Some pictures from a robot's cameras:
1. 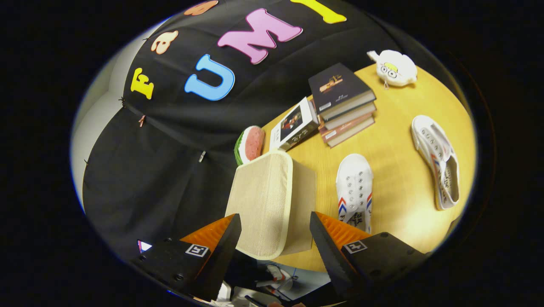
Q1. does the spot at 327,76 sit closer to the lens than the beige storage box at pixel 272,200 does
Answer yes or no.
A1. No

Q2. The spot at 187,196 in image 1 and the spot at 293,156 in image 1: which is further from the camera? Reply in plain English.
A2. It would be the spot at 187,196 in image 1.

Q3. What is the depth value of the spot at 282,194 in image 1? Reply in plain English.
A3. Roughly 258 millimetres.

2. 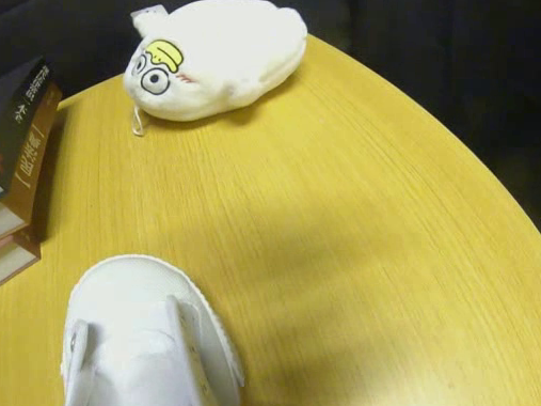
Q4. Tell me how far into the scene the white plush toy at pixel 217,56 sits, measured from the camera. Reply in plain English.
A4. Approximately 298 millimetres.

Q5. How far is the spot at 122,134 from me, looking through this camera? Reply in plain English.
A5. Roughly 387 millimetres.

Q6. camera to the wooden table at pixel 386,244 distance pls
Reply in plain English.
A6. Roughly 224 millimetres from the viewpoint.

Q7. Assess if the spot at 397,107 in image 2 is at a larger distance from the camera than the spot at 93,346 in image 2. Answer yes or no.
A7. Yes

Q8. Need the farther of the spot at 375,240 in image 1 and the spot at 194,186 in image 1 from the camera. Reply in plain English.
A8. Probably the spot at 194,186 in image 1.

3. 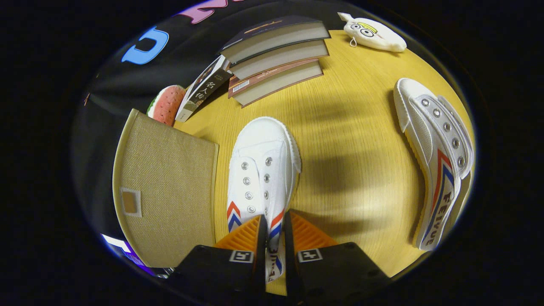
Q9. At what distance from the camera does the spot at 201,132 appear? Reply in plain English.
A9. Maybe 310 millimetres.

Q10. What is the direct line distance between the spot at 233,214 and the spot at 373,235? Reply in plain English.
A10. About 167 millimetres, straight-line.

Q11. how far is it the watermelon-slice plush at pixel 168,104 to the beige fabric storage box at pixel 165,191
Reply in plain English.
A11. I get 474 millimetres.

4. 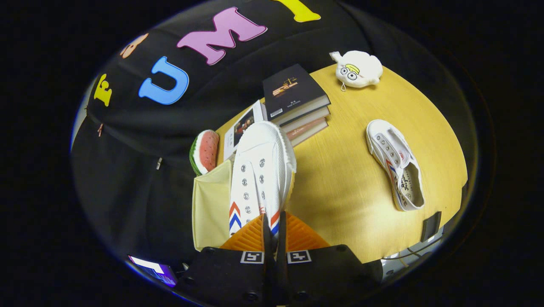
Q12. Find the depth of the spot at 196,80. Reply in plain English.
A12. That's 529 millimetres.

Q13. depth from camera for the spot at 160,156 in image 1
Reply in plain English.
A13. Approximately 814 millimetres.

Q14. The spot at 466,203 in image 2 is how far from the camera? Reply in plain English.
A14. Maybe 239 millimetres.

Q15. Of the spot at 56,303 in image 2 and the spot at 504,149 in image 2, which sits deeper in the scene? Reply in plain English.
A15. The spot at 504,149 in image 2 lies farther out.

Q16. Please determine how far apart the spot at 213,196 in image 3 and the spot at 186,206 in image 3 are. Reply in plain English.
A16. 59 millimetres

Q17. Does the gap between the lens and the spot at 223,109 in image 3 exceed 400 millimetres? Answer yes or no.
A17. No

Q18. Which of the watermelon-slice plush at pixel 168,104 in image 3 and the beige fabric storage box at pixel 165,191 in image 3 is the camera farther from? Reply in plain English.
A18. The watermelon-slice plush is the farther one.

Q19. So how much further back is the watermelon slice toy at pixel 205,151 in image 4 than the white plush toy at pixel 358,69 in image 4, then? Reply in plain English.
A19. It's 314 millimetres farther away.

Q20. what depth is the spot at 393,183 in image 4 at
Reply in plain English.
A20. Somewhere near 212 millimetres.

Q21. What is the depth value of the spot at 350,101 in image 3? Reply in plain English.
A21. Looks like 166 millimetres.

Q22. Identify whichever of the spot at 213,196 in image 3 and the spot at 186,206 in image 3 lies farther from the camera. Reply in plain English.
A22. The spot at 213,196 in image 3, it's more distant.

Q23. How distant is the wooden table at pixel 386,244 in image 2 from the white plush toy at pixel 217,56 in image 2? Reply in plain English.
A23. I'd say 235 millimetres.

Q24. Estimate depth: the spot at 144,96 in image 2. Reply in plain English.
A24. Estimated at 322 millimetres.

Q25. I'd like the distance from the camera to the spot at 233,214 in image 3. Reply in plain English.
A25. That's 143 millimetres.

